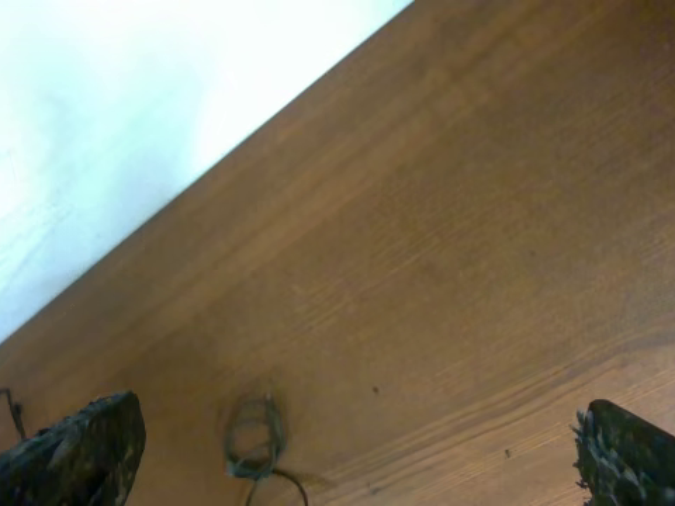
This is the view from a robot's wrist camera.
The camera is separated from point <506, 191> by 43.1 cm.
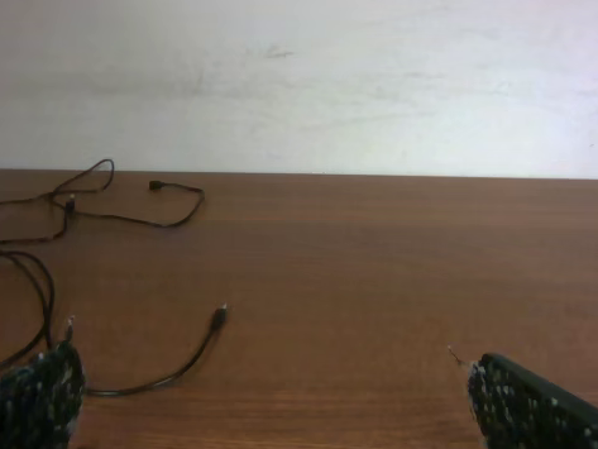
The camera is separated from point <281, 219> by 50.5 cm.
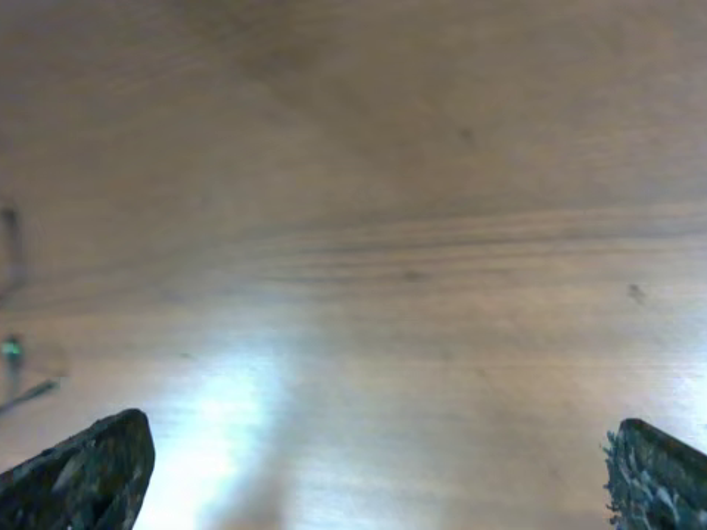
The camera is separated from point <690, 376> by 26.9 cm.
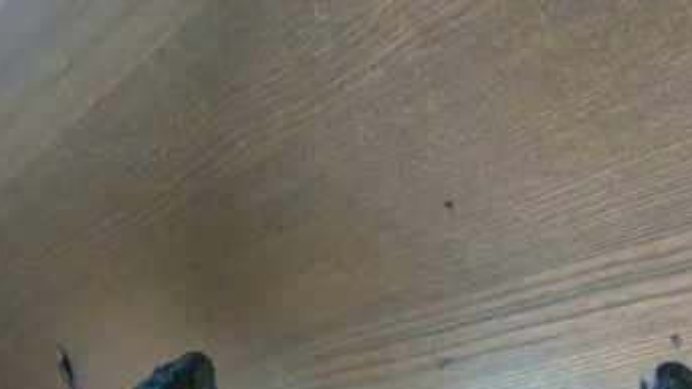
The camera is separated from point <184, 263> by 51.8 cm.
